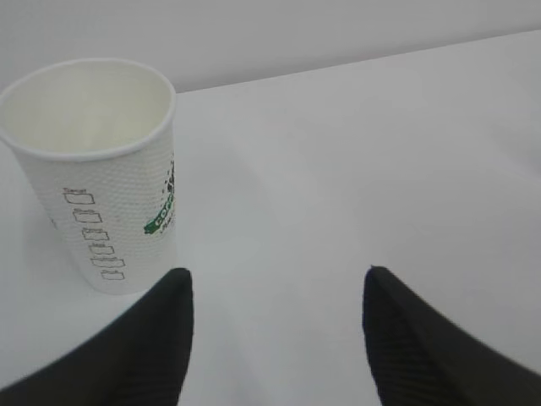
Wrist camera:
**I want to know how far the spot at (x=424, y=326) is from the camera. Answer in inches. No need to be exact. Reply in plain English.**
The distance between the lens and the spot at (x=424, y=326) is 3 inches.

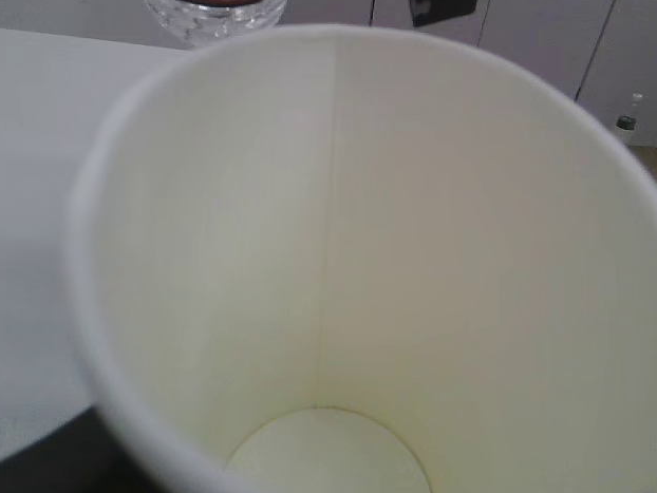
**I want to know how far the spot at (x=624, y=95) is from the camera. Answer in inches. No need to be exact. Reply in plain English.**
The distance between the lens and the spot at (x=624, y=95) is 46 inches.

